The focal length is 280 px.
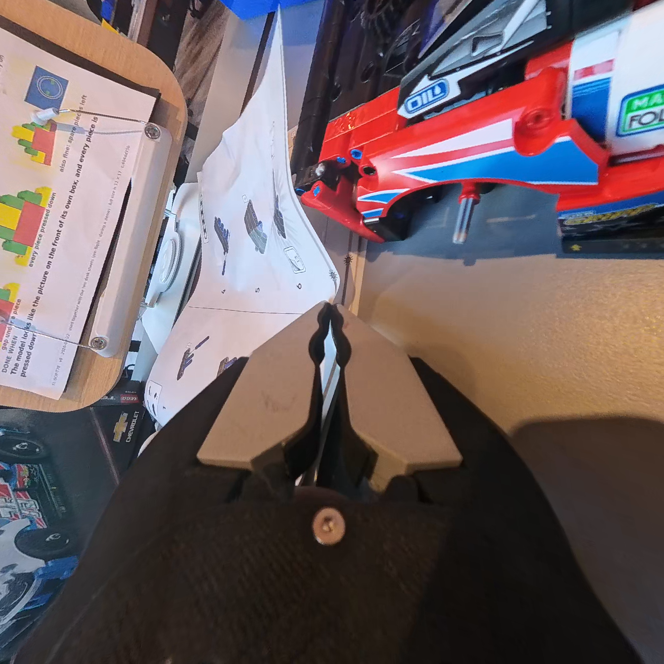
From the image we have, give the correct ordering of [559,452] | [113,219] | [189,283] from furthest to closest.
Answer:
[189,283], [113,219], [559,452]

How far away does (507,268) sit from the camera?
0.102m

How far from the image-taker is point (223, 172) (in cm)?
24.1

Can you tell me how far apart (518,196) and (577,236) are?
30mm

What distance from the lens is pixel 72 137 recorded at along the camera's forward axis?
238mm

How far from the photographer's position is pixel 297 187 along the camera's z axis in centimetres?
12.2

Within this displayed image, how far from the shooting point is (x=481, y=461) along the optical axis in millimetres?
64

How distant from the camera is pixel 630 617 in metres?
0.070

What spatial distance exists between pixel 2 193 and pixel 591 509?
411 millimetres

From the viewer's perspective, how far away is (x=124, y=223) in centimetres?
24.0

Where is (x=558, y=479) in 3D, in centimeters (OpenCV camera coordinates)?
(6.8, 4.4, 8.3)

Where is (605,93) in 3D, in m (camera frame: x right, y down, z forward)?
(0.056, -0.049, 0.057)

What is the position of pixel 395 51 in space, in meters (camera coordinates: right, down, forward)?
(0.020, -0.087, 0.087)

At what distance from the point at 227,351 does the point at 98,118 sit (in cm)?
24.0

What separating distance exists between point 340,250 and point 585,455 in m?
0.135

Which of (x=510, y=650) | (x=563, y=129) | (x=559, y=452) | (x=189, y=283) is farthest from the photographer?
(x=189, y=283)

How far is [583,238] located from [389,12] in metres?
0.091

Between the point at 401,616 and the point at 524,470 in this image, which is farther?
the point at 524,470

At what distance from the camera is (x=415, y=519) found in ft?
0.166

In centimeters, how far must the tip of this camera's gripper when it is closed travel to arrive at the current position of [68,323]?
25.3

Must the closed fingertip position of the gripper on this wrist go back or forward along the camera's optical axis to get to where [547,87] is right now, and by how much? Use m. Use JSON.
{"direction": "back", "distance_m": 0.093}

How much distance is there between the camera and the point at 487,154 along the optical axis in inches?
2.78

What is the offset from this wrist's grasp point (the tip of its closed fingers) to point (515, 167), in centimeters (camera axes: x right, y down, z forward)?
(4.6, -2.6, -8.3)

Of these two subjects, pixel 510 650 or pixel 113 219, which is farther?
pixel 113 219

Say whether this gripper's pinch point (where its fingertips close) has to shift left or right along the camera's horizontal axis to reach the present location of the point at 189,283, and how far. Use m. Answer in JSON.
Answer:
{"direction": "left", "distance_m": 0.173}

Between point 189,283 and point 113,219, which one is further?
point 189,283

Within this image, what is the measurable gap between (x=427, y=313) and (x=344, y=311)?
0.036 meters
